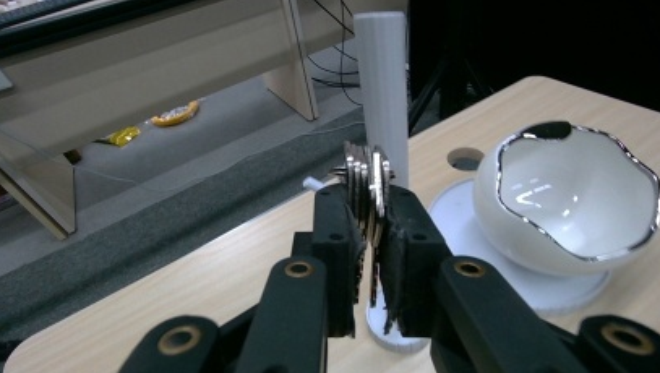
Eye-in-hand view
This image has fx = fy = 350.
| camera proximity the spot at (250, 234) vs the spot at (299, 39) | The spot at (250, 234). |
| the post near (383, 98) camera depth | 7.3 in. |
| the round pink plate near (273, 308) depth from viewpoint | Not in the image. |
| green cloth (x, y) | No green cloth in this image. |
